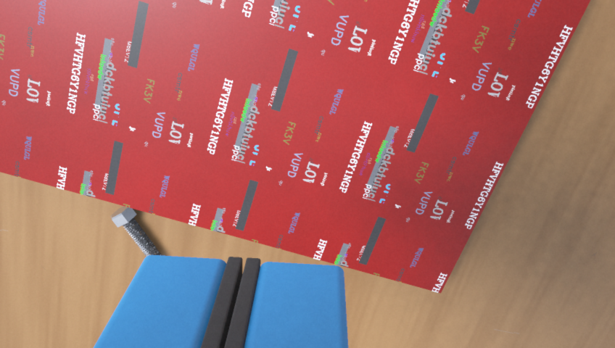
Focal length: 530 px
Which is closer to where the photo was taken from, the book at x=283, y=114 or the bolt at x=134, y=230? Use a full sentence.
Between the book at x=283, y=114 and the bolt at x=134, y=230, the one that comes first in depth is the book.
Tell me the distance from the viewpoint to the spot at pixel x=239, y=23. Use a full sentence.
Seen from the camera, the spot at pixel x=239, y=23 lies at a depth of 7.2 in.
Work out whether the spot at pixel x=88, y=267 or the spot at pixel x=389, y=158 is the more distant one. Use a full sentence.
Out of the spot at pixel x=88, y=267 and the spot at pixel x=389, y=158, the one further from the camera is the spot at pixel x=88, y=267.
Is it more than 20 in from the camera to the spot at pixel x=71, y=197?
Nope
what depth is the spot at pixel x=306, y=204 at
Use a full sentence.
The distance between the lens and the spot at pixel x=306, y=204 is 8.3 in.
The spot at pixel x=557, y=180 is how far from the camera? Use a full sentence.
Seen from the camera, the spot at pixel x=557, y=180 lies at a depth of 8.8 in.
